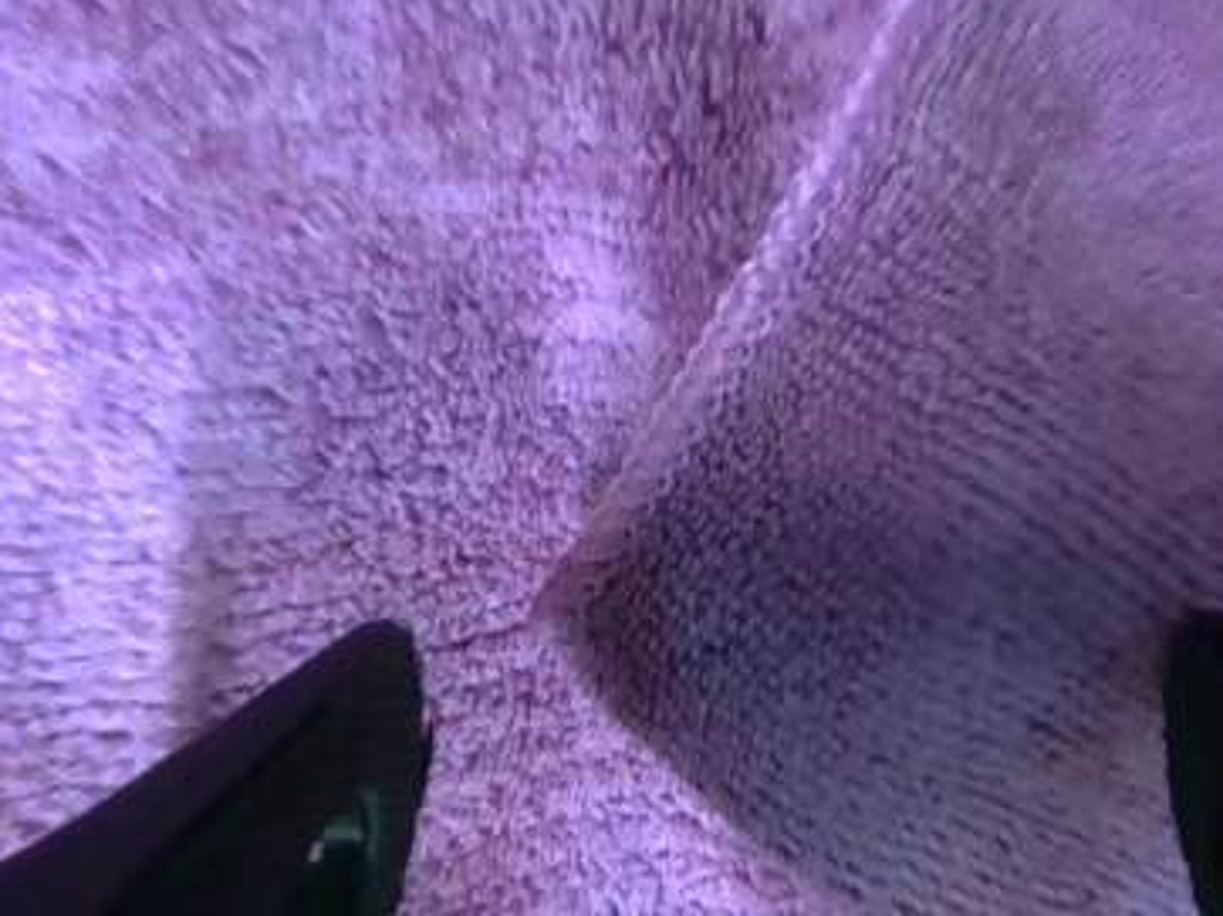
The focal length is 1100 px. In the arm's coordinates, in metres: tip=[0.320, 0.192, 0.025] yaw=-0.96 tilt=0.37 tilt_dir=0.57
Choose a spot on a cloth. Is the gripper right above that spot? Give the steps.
Cloth: pixel (1214, 177)
Spot straight below the gripper: (771, 652)
Gap right in the picture ~ 0.044 m
Gap up in the picture ~ 0.047 m
Picture right, in the arm's axes = (cos(yaw), sin(yaw)) = (cos(-0.96), sin(-0.96)) = (0.574, -0.819)
Picture up, in the arm's axes = (-sin(yaw), cos(yaw)) = (0.819, 0.574)
Move = gap right * picture right + gap up * picture up = 0.044 * (0.574, -0.819) + 0.047 * (0.819, 0.574) = (0.064, -0.009) m
Goal = tip + move = (0.320, 0.192) + (0.064, -0.009) = (0.384, 0.183) m
Length of the move = sqrt(0.064**2 + (-0.009)**2) = 0.065 m
Lined up (within 0.02 m)? 0.065 >= 0.02, so no
